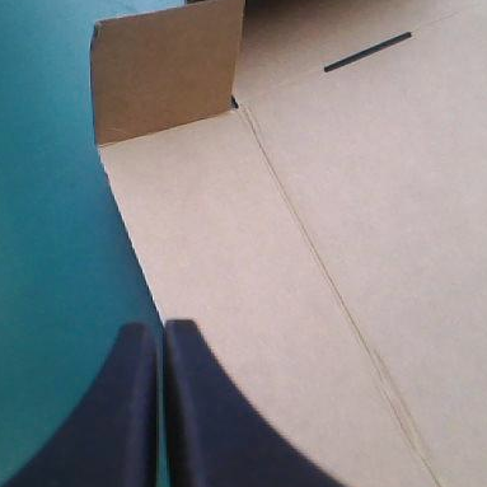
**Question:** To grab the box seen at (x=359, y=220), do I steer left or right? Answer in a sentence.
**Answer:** The lateral correction needed for the box seen at (x=359, y=220) is to the right.

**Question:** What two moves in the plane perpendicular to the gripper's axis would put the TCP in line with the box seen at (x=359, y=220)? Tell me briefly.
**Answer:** The gripper should go 4.8 in right and 2.7 in down.

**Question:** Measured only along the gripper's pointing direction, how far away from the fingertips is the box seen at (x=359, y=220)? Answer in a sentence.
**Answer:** The fingertips would draw level with the box seen at (x=359, y=220) after a forward move of 9.4 in.

